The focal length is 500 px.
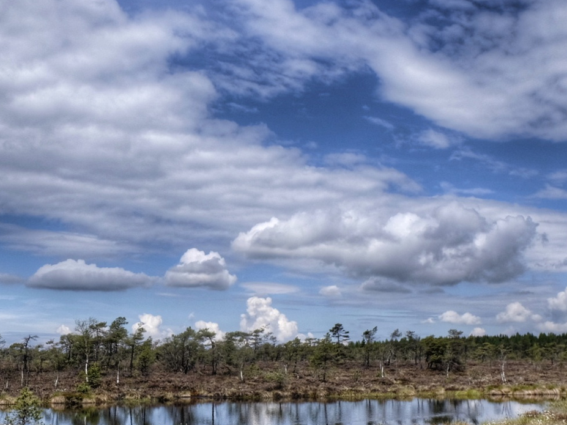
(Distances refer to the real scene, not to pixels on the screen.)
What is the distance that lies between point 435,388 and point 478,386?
642cm

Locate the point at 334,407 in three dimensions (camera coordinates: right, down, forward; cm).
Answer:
(513, 2136, 5631)

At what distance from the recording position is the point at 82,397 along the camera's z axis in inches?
2329

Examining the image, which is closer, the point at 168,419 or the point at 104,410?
the point at 168,419

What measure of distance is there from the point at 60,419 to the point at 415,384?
52.8 m

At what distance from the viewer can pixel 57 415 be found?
47.4 metres

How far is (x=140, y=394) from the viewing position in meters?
63.6

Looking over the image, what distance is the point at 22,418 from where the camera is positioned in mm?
29083

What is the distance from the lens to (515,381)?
8220 cm

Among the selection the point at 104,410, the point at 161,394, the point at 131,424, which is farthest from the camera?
the point at 161,394

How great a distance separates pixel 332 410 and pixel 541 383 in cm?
3837

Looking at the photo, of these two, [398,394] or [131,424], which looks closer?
[131,424]

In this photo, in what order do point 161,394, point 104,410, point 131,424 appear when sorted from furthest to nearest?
point 161,394 → point 104,410 → point 131,424

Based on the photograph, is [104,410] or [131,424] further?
[104,410]

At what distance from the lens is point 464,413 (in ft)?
161

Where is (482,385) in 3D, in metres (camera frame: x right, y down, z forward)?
(27.54, 24.83, 76.94)

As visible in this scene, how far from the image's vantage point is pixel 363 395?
6802 cm

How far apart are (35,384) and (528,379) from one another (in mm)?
76346

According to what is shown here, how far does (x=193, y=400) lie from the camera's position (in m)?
64.1

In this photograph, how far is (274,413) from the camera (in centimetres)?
5182

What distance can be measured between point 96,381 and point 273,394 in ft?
85.6

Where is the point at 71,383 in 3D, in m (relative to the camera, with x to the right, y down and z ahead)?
(-32.55, 26.37, 73.02)

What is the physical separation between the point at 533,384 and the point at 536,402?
14662mm
